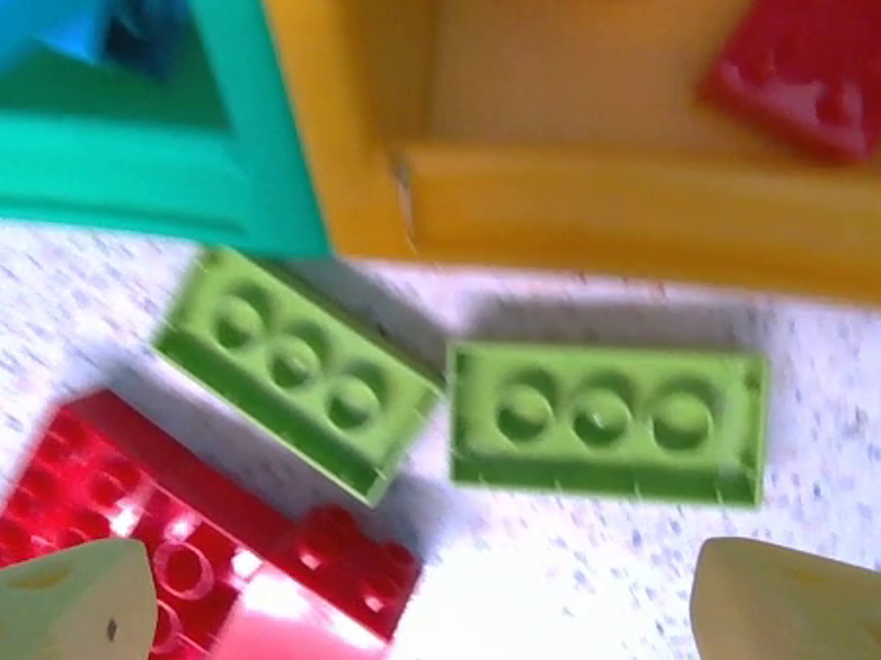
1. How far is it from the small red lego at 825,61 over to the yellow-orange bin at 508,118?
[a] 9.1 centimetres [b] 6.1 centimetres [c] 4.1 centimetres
[b]
